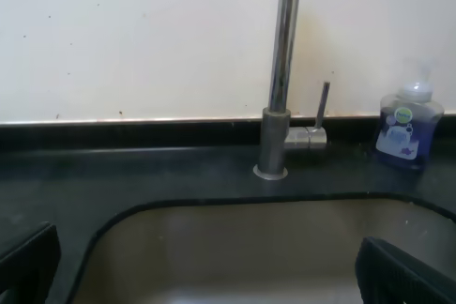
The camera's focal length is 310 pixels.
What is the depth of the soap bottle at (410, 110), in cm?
46.5
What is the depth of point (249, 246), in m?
0.42
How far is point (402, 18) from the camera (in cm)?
48.4
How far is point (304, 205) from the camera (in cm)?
40.8
